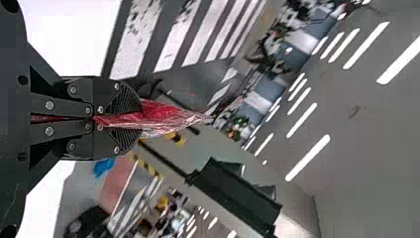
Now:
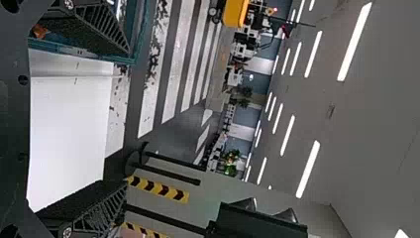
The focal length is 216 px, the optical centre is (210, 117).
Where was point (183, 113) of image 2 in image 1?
[207, 63]
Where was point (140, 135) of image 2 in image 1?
[157, 69]
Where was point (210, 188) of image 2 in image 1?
[207, 142]
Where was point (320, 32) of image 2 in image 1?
[385, 22]
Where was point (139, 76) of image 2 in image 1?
[171, 9]
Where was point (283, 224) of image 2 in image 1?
[261, 196]
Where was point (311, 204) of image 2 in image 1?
[295, 190]
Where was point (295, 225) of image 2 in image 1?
[272, 201]
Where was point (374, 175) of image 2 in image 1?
[369, 186]
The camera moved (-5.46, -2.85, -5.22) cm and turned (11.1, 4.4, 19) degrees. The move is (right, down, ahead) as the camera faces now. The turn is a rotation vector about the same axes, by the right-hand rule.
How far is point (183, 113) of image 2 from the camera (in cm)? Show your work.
Same point in image 1: (207, 63)
Lens distortion: small
Without the rotation = (207, 63) rotated by (-11.1, -4.4, -19) degrees = (181, 111)
Disparity in x = 181 − 183 = -2 px, too small to triangulate
Depth ≈ 453.4 cm
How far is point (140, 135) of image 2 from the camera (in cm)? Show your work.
Same point in image 1: (157, 69)
Lens distortion: small
Without the rotation = (157, 69) rotated by (-11.1, -4.4, -19) degrees = (134, 133)
Disparity in x = 134 − 140 = -6 px, too small to triangulate
Depth ≈ 272.1 cm
